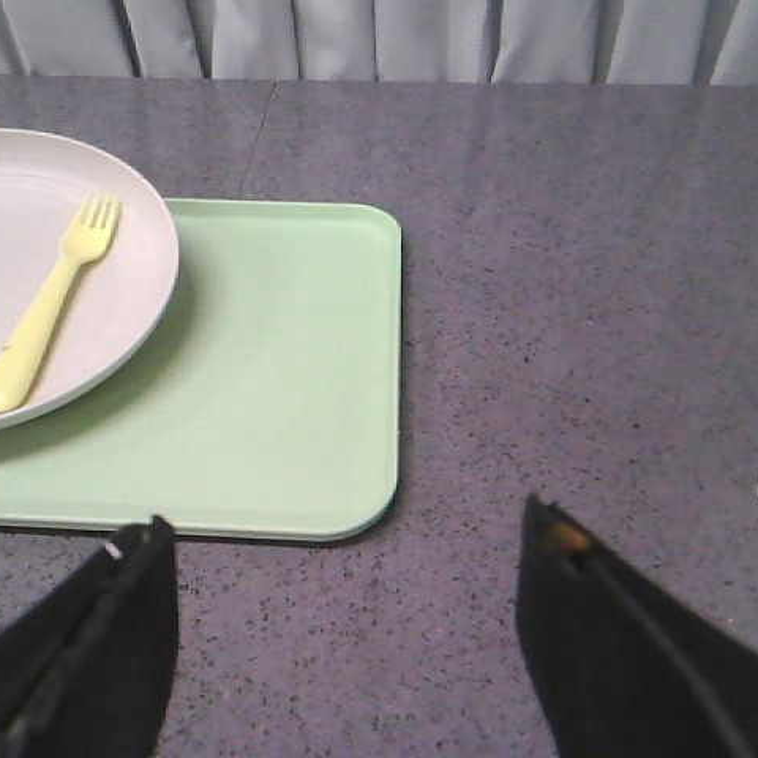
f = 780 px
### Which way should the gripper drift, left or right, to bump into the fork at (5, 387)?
Left.

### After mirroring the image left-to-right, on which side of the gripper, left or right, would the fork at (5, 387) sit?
Right.

